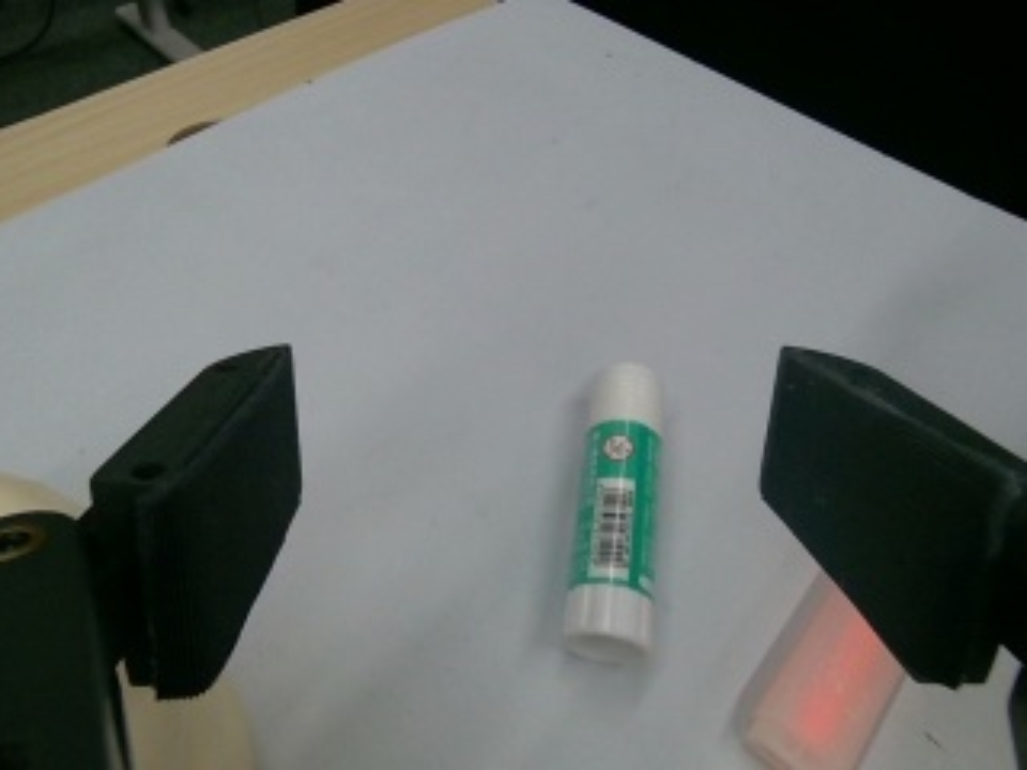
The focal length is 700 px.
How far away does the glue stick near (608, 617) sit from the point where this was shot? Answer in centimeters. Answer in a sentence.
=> The distance from the camera to the glue stick near (608, 617) is 18.8 cm.
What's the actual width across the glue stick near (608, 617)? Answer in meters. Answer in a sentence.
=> To fit around the glue stick near (608, 617), the fingers should spread 0.022 m.
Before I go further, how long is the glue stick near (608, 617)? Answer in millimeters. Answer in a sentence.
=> In the real world, the longest dimension of the glue stick near (608, 617) is about 97 mm.
